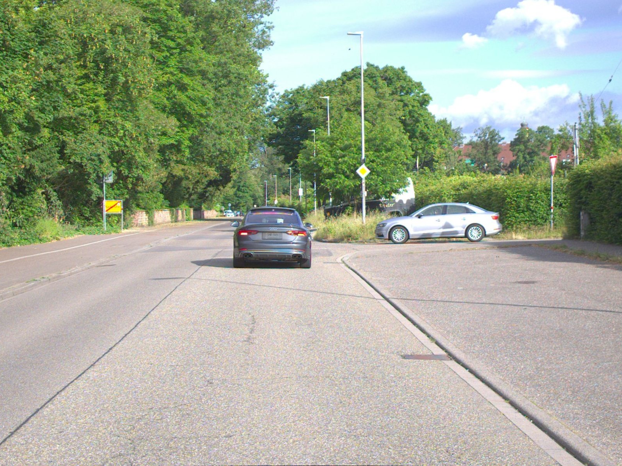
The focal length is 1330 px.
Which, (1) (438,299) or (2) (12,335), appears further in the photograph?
(1) (438,299)

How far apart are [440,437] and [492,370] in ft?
12.8

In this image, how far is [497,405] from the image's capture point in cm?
1080

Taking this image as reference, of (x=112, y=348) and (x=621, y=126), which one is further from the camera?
(x=621, y=126)

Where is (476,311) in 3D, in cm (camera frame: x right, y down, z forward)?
(239, 113, 1922)

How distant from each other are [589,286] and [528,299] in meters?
2.34

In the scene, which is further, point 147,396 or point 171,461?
point 147,396

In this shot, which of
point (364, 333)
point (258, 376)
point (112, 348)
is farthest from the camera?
point (364, 333)

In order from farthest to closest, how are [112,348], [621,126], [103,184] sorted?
[103,184] → [621,126] → [112,348]

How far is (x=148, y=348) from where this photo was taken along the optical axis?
1469cm

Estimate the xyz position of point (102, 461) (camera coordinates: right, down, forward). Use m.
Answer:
(-1.28, 1.40, 8.18)

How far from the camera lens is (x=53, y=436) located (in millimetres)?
9059

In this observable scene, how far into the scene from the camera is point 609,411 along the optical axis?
33.2ft

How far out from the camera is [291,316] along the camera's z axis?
18.8 meters

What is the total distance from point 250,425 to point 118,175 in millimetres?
57618

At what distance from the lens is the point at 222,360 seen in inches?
532

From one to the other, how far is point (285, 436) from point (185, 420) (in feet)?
3.18

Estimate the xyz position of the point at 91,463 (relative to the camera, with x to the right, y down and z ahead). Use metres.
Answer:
(-1.34, 1.40, 8.13)

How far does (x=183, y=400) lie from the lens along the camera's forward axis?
10646 mm

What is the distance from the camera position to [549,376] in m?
12.3

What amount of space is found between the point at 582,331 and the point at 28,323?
25.2 ft

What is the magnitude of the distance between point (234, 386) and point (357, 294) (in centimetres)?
1202

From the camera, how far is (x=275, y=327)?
17.3 meters
